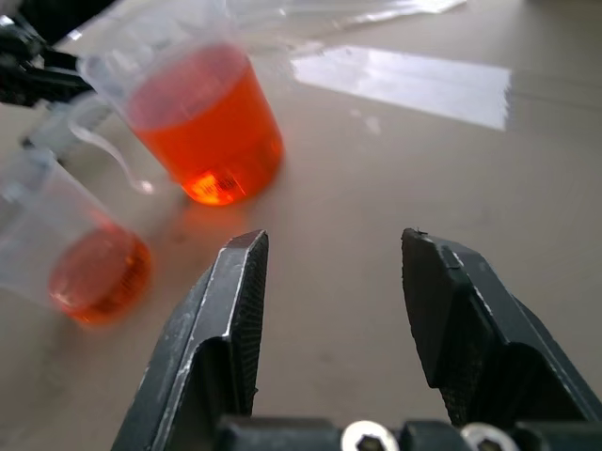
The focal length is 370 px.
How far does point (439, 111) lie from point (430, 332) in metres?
0.21

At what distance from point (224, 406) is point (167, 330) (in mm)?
16

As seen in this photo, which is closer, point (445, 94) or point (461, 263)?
point (461, 263)

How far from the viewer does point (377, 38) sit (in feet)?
1.03

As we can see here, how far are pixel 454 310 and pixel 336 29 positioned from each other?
1.078ft

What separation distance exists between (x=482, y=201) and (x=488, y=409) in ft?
0.49

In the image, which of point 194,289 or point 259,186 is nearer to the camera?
point 194,289

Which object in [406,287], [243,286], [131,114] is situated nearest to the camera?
[243,286]

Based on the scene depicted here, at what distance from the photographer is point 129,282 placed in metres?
0.23

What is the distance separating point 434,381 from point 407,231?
0.123 ft

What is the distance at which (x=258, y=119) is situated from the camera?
23.2 cm

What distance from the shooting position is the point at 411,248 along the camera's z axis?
9.1cm

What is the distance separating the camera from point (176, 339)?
0.198ft

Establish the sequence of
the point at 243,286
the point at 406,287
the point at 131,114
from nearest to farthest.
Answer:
the point at 243,286 → the point at 406,287 → the point at 131,114

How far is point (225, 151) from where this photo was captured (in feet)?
0.74

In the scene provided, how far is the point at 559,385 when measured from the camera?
5.5 centimetres

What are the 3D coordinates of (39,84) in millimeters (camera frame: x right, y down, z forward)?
(-215, -121, 311)

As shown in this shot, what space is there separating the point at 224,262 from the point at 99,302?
18.9cm

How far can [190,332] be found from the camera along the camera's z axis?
0.200ft

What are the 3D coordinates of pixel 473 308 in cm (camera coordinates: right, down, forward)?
(3.1, 1.4, 6.5)

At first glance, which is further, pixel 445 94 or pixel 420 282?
pixel 445 94

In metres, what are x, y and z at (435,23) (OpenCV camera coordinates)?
(0.113, -0.167, 0.301)

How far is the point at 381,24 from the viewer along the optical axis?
0.33 m
